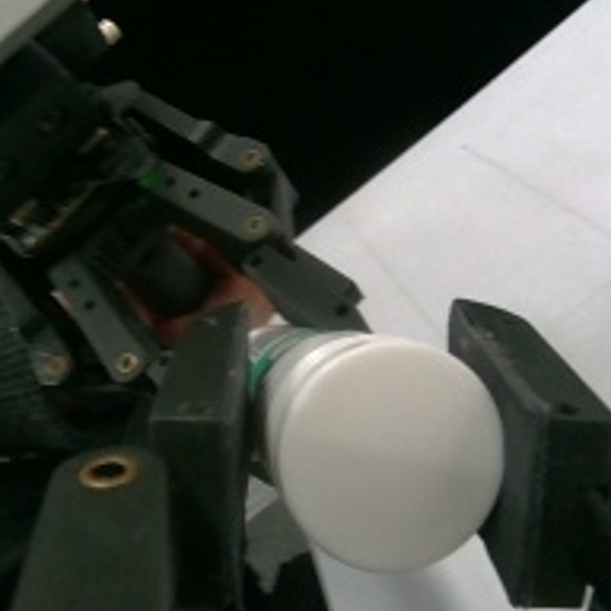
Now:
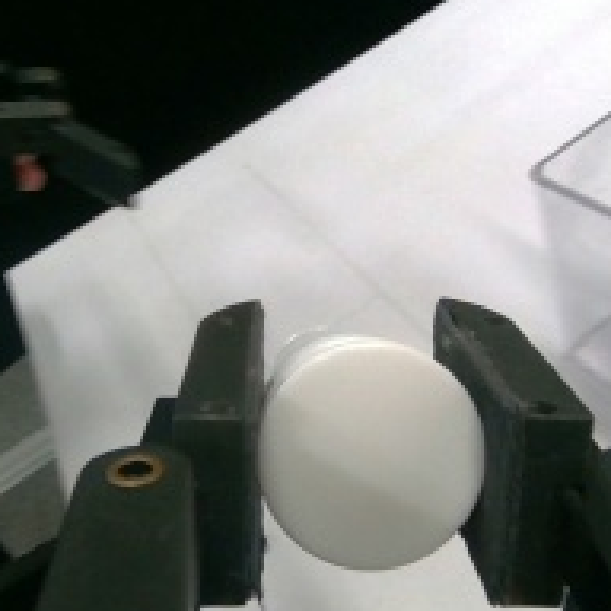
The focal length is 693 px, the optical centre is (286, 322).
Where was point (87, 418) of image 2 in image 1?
hidden
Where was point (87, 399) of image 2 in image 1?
hidden
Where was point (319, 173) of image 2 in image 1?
[550, 137]
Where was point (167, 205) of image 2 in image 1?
[381, 201]
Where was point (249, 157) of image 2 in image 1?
[467, 137]
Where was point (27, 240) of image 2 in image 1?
hidden
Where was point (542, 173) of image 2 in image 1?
out of view
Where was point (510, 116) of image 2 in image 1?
out of view
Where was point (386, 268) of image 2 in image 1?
out of view
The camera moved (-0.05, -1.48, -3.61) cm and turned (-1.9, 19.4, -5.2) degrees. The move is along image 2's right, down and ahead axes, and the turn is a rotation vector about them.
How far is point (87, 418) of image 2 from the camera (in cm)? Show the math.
Match in image 1: hidden, so can't triangulate
Depth ≈ 40.0 cm
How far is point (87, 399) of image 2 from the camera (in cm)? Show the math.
Match in image 1: hidden, so can't triangulate
Depth ≈ 41.1 cm
